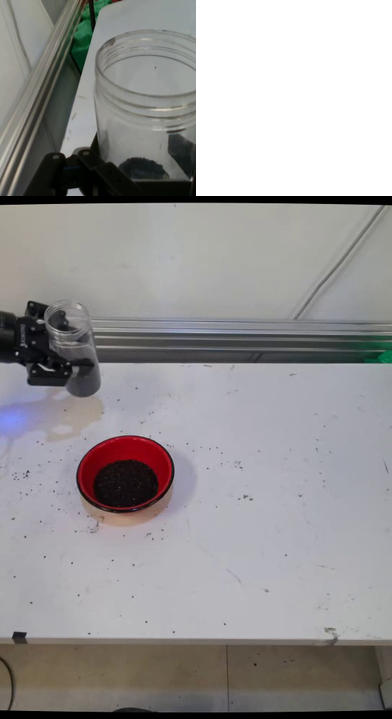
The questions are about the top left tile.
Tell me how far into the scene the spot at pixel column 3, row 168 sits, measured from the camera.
Roughly 50.0 centimetres
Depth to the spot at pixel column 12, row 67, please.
Roughly 69.7 centimetres
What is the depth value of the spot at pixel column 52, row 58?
Roughly 74.6 centimetres
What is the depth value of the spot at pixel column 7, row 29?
Roughly 69.5 centimetres
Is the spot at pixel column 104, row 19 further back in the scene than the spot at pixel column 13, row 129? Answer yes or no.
Yes
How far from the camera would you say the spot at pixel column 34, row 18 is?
Roughly 82.2 centimetres
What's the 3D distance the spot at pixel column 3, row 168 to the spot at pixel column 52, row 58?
Roughly 36.3 centimetres
